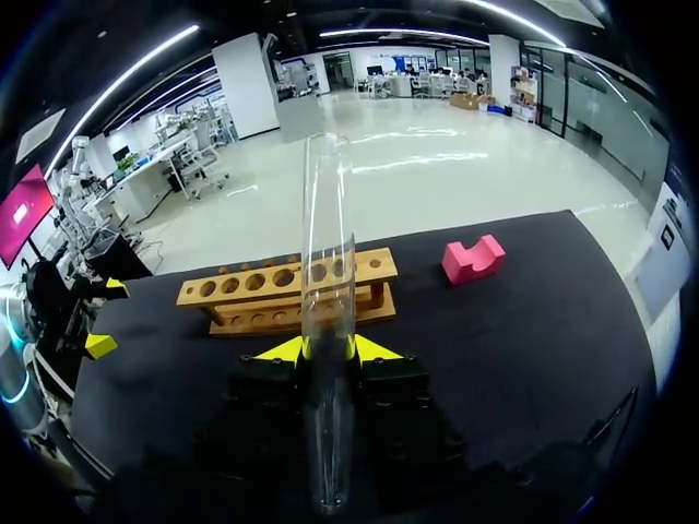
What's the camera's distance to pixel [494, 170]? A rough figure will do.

2.0 meters

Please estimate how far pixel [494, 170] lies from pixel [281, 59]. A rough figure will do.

5.5 meters

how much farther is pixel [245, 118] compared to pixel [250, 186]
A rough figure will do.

1.5 meters

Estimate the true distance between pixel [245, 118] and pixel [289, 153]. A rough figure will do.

2.1 meters

